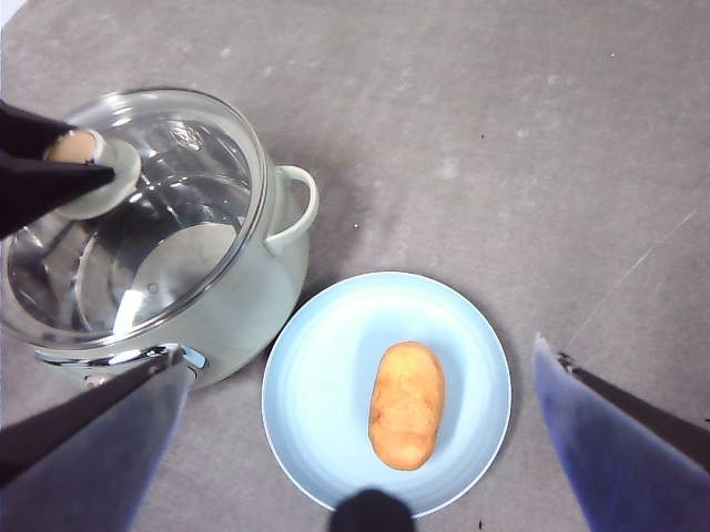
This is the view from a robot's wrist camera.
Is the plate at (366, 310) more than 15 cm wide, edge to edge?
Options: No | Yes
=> Yes
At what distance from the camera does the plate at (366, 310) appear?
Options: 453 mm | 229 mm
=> 453 mm
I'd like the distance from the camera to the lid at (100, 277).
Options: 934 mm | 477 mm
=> 477 mm
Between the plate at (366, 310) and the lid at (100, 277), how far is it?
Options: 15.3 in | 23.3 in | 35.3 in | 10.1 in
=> 10.1 in
